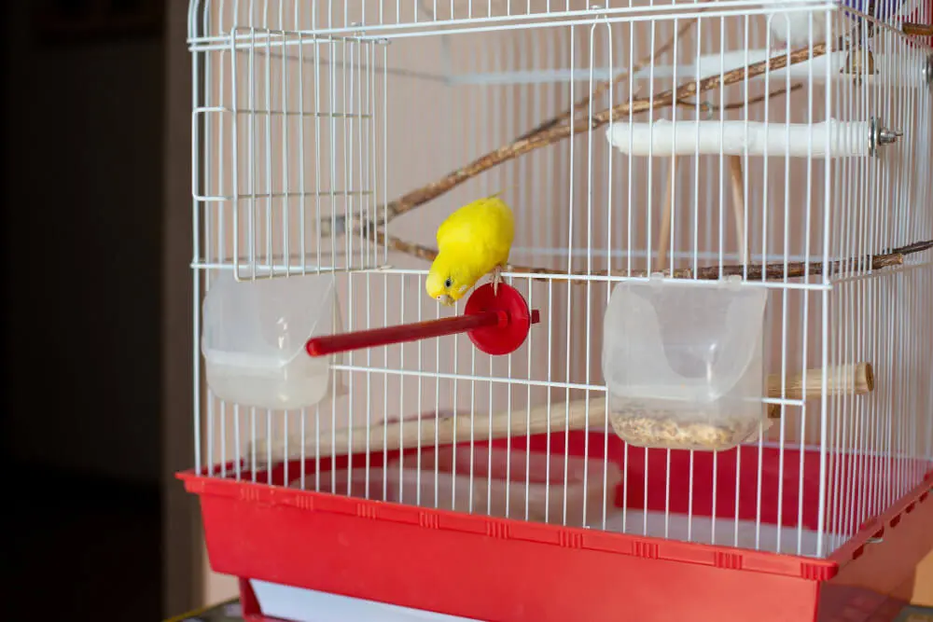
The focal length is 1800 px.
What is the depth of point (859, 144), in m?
0.939
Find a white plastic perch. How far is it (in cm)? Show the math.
Location: (800, 72)
Endpoints: (587, 77), (923, 61)
Apparent span = √((923 - 587)² + (77 - 61)²) = 336 px
Physical span ≈ 19.9 cm
Depth = focal length × physical span / apparent span = 1800 × 19.9 / 336 = 106.6 cm
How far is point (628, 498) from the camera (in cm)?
116.5
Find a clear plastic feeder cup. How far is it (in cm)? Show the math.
Location: (685, 362)
Endpoints: (674, 280), (696, 448)
Apparent span = √((696 - 674)² + (448 - 280)²) = 169 px
Physical span ≈ 8.5 cm
Depth = focal length × physical span / apparent span = 1800 × 8.5 / 169 = 90.5 cm
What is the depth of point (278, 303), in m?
1.019
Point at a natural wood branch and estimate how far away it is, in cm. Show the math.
Location: (530, 418)
Endpoints: (250, 450), (870, 376)
Apparent span = √((870 - 250)² + (450 - 376)²) = 624 px
Physical span ≈ 39.2 cm
Depth = focal length × physical span / apparent span = 1800 × 39.2 / 624 = 113.1 cm
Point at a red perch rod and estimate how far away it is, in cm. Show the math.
Location: (477, 323)
Endpoints: (305, 347), (538, 313)
Apparent span = √((538 - 305)² + (347 - 313)²) = 235 px
Physical span ≈ 13.4 cm
Depth = focal length × physical span / apparent span = 1800 × 13.4 / 235 = 102.6 cm
